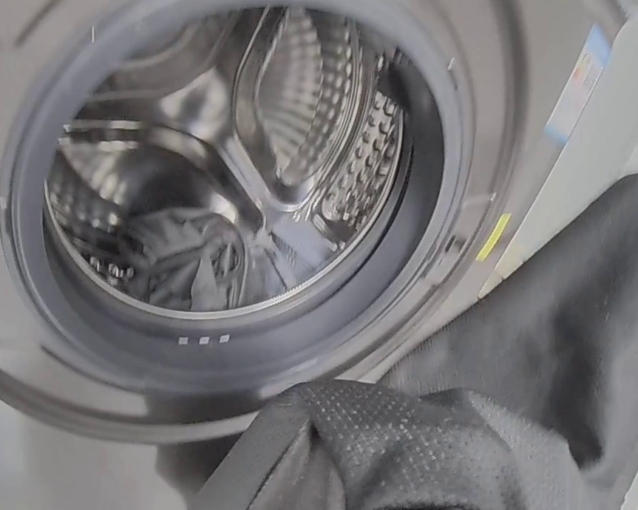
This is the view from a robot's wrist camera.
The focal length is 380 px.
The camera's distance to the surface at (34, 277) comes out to 0.19 m.
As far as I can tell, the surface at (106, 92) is 0.39 m from the camera.
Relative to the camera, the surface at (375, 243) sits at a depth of 0.38 m.
